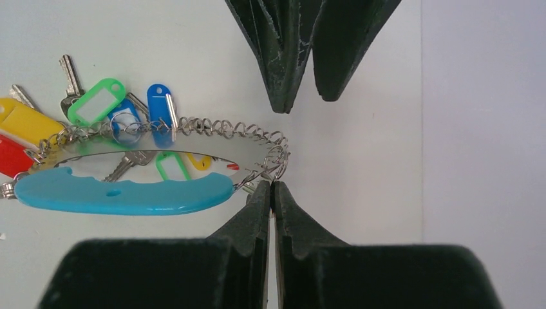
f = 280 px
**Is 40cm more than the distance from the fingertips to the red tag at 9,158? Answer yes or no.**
yes

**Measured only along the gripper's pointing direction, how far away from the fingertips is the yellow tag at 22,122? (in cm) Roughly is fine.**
6cm

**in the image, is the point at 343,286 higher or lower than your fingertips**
lower

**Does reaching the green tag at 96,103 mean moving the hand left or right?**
left

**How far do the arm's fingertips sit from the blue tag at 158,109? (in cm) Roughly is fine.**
16cm

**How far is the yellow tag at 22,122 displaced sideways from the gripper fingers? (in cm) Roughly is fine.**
left: 18cm

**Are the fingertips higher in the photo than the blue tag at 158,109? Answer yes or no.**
no

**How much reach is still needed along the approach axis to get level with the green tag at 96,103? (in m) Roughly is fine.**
0.09m

